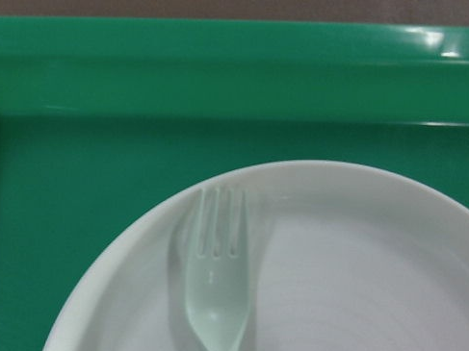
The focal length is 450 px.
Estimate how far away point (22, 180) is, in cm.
17.2
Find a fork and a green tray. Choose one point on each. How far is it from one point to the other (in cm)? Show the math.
Fork: pixel (217, 302), depth ≈ 15.8 cm
Green tray: pixel (35, 123), depth ≈ 17.4 cm
Offset across the image ≈ 9.7 cm
Depth offset = 17.4 - 15.8 = 1.6 cm
Total distance = sqrt(offset across the image^2 + depth offset^2) = sqrt(9.7^2 + 1.6^2) = 9.8 cm
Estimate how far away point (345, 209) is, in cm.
16.3
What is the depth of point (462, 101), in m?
0.164
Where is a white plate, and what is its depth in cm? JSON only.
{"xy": [377, 345], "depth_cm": 16.1}
